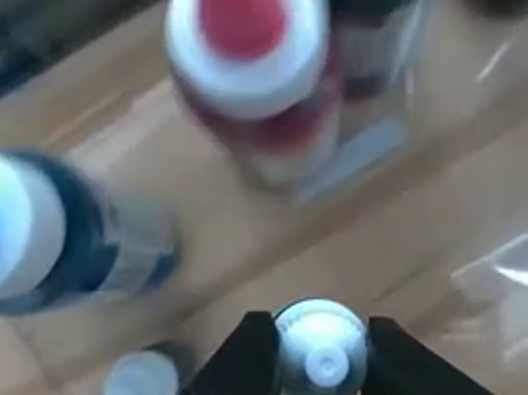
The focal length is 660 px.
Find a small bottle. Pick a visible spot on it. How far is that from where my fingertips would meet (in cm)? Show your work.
Where the fingertips would meet: pixel (337, 354), depth: about 11.0 cm
Small bottle: pixel (255, 72), depth: about 11.0 cm
Forward = object depth - fingertip depth = 11.0 - 11.0 = 0.0 cm
Right of the fingertips: about -1.4 cm
Down from the fingertips: about -4.7 cm
Straight-line distance = sqrt(forward^2 + right^2 + down^2) = sqrt(0.0^2 + (-1.4)^2 + (-4.7)^2) = 4.9 cm
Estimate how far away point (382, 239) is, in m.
0.205
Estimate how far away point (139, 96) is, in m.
0.214
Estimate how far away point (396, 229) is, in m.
0.205
